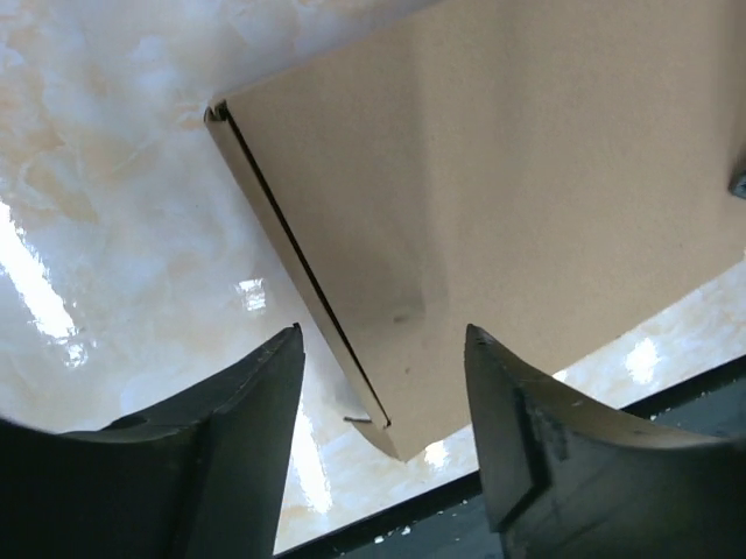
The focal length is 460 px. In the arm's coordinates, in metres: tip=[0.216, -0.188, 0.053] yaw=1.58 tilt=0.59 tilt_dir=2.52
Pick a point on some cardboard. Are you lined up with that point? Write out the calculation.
Cardboard: pixel (508, 168)
Spot straight below the gripper: (372, 325)
Offset right in the picture ≈ 0.048 m
Offset up in the picture ≈ 0.051 m
Picture right, in the arm's axes = (cos(yaw), sin(yaw)) = (cos(1.58), sin(1.58)) = (-0.009, 1.000)
Picture up, in the arm's axes = (-sin(yaw), cos(yaw)) = (-1.000, -0.009)
Move = offset right × picture right + offset up × picture up = 0.048 × (-0.009, 1.000) + 0.051 × (-1.000, -0.009) = (-0.051, 0.048) m
Target = tip + move = (0.216, -0.188) + (-0.051, 0.048) = (0.165, -0.140) m
Distance to move = √((-0.051)² + 0.048²) = 0.070 m
Lined up (within 0.02 m)? 0.070 ≥ 0.02, so no
